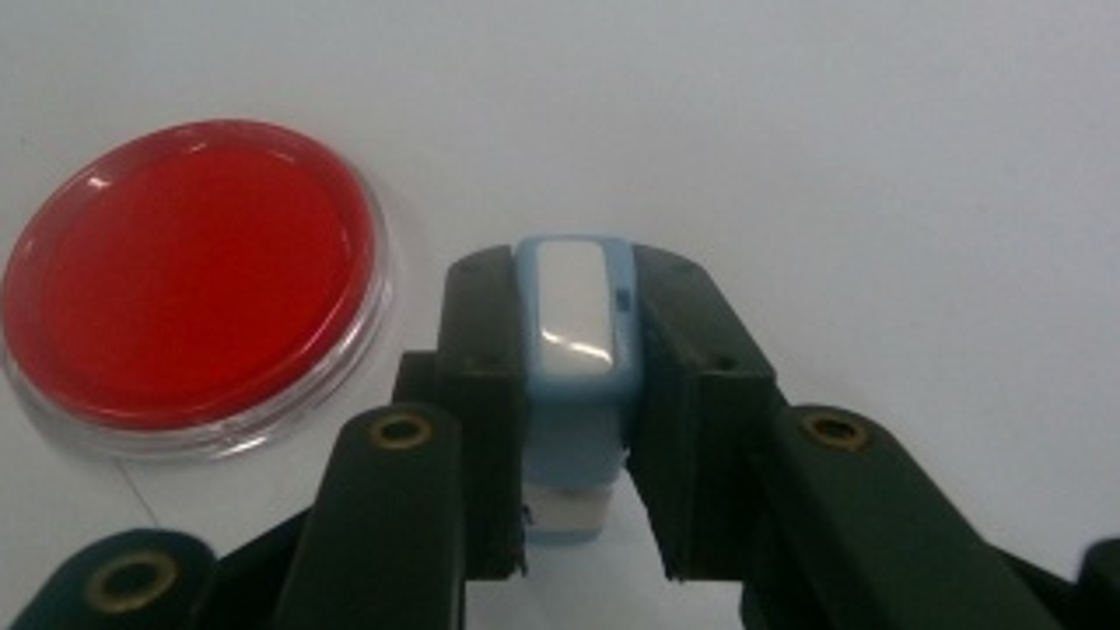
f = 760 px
In a list sorted by increasing x-coordinate, would an object exactly at the image centre come before or after the round red dish at (190,295)?
after

Would nudging the camera rightward bring the round red dish at (190,295) closer to the middle of the view?
no

